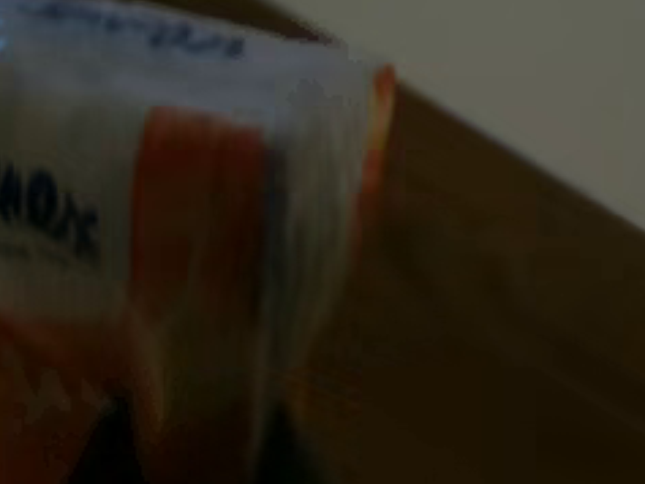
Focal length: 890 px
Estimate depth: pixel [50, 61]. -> 7.2 centimeters.
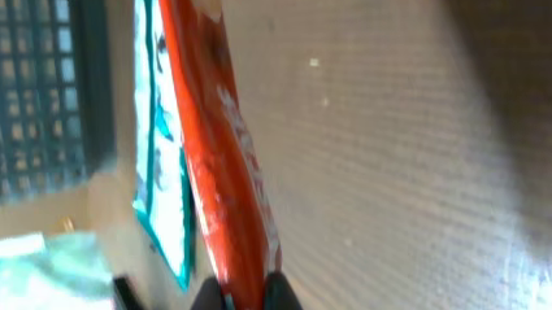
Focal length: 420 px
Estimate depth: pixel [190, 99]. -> 8.8 centimeters.
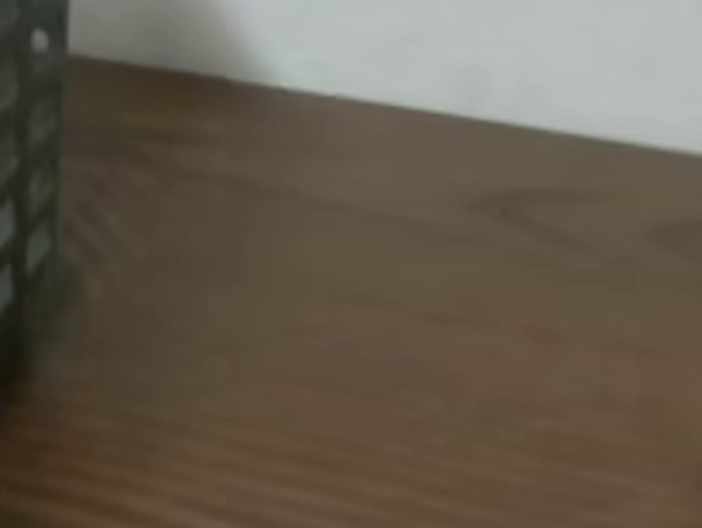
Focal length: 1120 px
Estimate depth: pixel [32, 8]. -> 33.6 centimeters.
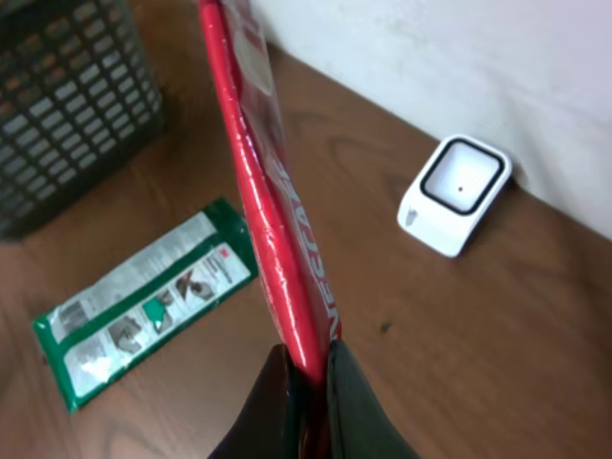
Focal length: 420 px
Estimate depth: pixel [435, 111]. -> 58.1 centimeters.
